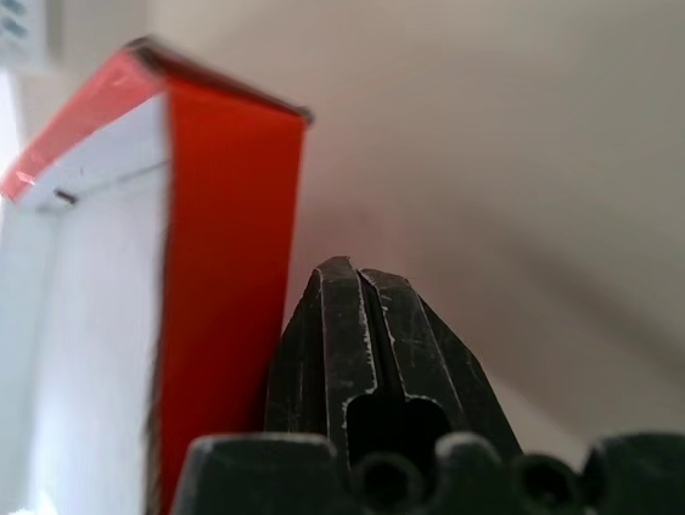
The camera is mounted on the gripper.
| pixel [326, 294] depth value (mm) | 75 |
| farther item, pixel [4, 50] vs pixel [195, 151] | pixel [4, 50] |
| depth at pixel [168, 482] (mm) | 74 |
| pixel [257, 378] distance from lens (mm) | 72 |
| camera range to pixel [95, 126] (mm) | 103 |
